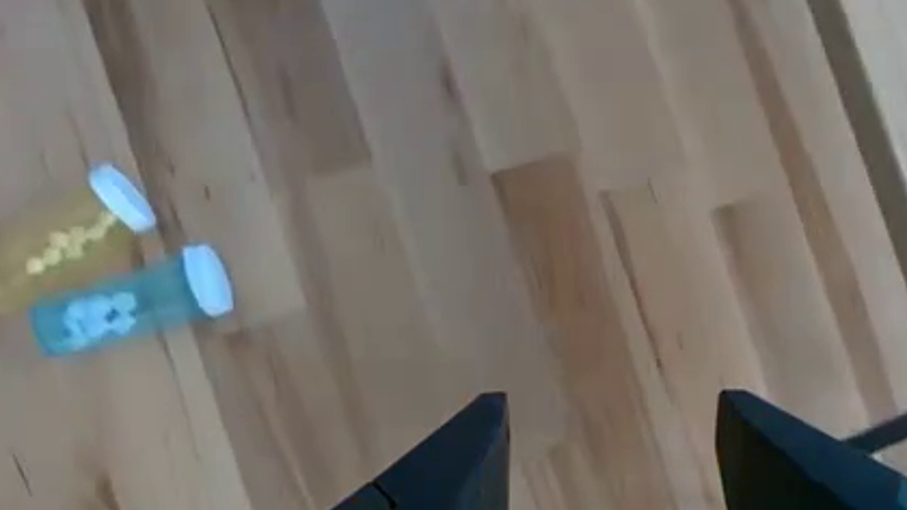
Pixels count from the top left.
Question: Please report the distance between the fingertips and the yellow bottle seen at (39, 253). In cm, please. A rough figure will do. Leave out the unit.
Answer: 26

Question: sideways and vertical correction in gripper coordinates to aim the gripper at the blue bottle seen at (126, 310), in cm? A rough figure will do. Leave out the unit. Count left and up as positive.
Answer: +18, -4

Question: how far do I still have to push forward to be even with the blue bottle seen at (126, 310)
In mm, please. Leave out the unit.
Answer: 151

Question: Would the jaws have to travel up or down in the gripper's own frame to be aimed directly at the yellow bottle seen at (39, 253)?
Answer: down

